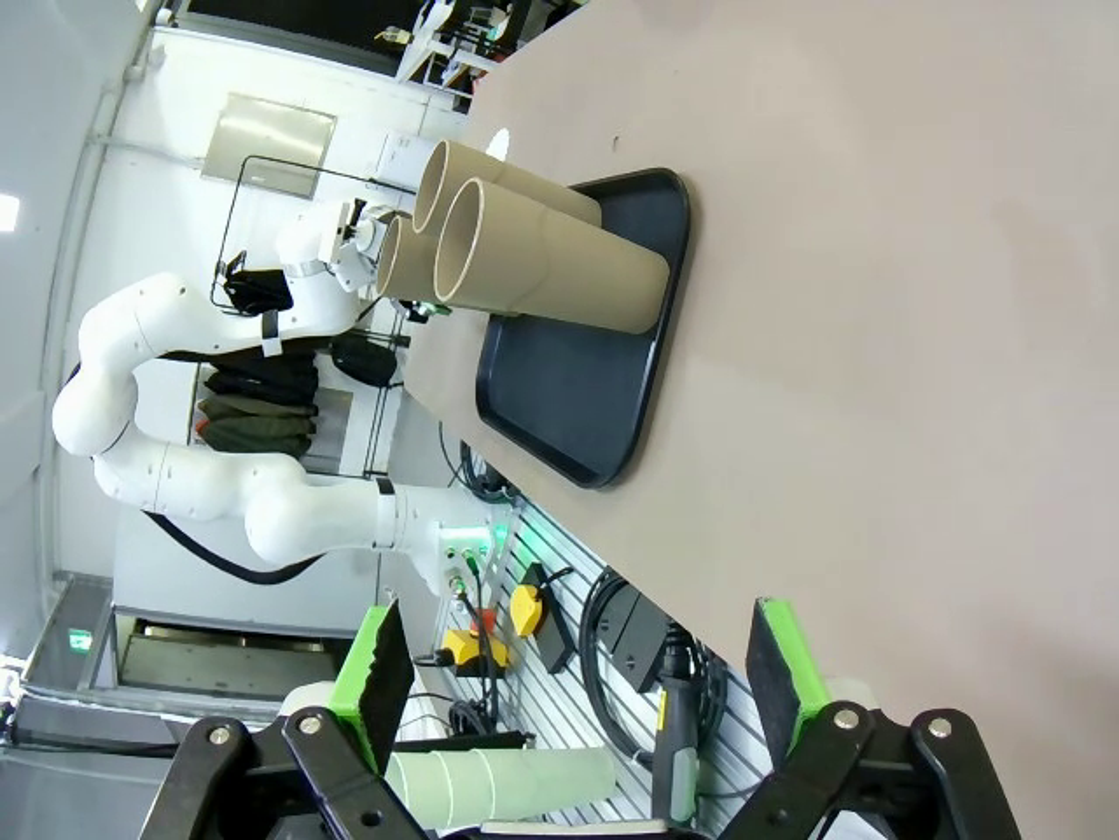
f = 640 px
Next: overall length of the cup at x=514, y=254.
(A) 25.5 cm
(B) 17.1 cm
B
hey which is further back, the cup at x=514, y=254 or the black tray
(A) the black tray
(B) the cup
A
Let's figure out how wide the cup at x=514, y=254 is.
(A) 7.2 cm
(B) 15.5 cm
A
